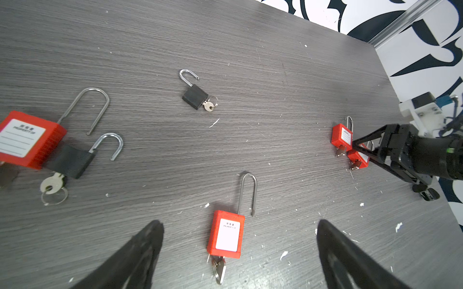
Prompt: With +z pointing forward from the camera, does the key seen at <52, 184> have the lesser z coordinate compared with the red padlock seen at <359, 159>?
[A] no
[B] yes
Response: B

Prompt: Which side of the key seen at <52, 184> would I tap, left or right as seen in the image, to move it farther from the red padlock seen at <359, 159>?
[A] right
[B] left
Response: A

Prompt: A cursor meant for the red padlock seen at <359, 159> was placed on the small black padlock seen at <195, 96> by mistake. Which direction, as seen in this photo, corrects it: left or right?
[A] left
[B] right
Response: B

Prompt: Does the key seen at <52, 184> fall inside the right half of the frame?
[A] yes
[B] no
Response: B

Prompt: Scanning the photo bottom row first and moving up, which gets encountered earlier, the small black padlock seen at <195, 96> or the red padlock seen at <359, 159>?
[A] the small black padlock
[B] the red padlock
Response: B

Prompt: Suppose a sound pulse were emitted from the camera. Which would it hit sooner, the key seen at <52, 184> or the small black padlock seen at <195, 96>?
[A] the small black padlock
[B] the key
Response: B

